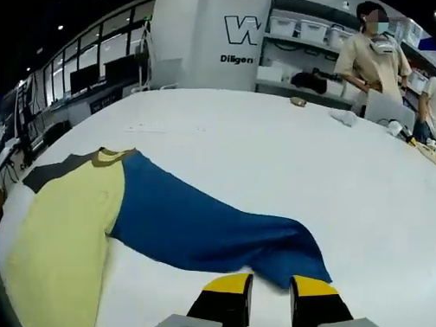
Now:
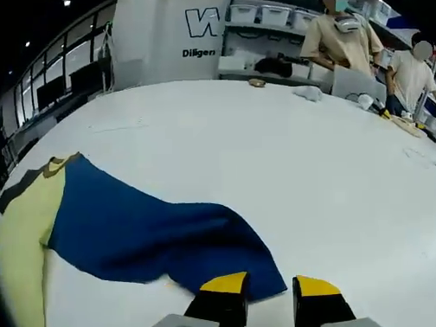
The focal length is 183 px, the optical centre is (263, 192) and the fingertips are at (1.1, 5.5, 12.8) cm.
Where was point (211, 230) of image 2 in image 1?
[284, 239]
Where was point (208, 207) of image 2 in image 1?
[279, 219]
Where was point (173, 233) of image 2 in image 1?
[252, 237]
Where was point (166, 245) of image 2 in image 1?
[245, 246]
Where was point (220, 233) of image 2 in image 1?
[290, 241]
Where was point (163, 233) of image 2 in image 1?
[243, 236]
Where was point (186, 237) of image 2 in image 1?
[263, 241]
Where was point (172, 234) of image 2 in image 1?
[251, 238]
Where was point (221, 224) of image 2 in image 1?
[292, 234]
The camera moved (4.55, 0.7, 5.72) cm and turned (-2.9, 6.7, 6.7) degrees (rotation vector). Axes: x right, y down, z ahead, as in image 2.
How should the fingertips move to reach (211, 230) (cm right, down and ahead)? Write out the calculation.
Same point in image 1: (284, 239)
Lens distortion: small
Without the rotation = (284, 239) rotated by (2.9, -6.7, -6.7) degrees = (267, 227)
Shift in x = 267 - 211 = 56 px
Pixels from centre = 267 - 263 = 4 px
Depth = (focal length × move right - pixels from centre × move ahead) / shift = (183 × 4.55 - 4 × 5.72) / 56 = (832.65 - 22.88) / 56 = 809.77 / 56 = 14.5 cm
Right of the camera ≈ -4.3 cm
Down from the camera ≈ 3.2 cm
From the fingertips = (right, down, depth) - fingertips = (-4.3, 3.2, 14.5) - (1.1, 5.5, 12.8) = (-5.4, -2.3, 1.7) cm
If I closed now, would that point be between the fingertips? no
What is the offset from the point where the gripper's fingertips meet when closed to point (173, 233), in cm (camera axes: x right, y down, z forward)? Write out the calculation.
Same point in image 1: (252, 237)
Lens distortion: too large to triangulate
Depth by eye ≈ 13.9 cm
Right of the camera ≈ -7.7 cm
Down from the camera ≈ 3.5 cm
From the fingertips = (right, down, depth) - fingertips = (-7.7, 3.5, 13.9) - (1.1, 5.5, 12.8) = (-8.8, -2.0, 1.1) cm
If I closed now, would that point be between the fingertips? no
